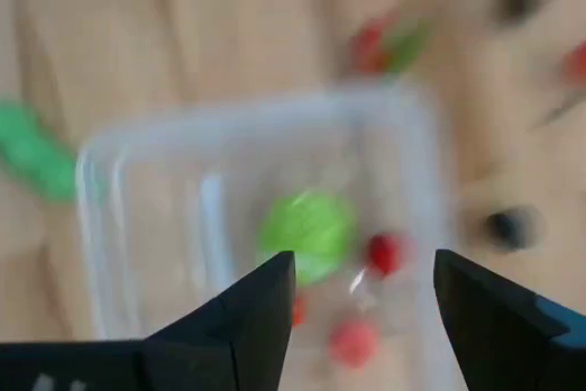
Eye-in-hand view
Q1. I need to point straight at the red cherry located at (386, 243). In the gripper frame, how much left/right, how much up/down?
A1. It's 0.022 m right and 0.046 m down.

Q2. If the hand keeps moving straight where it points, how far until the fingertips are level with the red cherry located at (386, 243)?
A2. That'd be 0.106 m.

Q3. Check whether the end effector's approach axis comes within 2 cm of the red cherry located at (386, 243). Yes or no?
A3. No

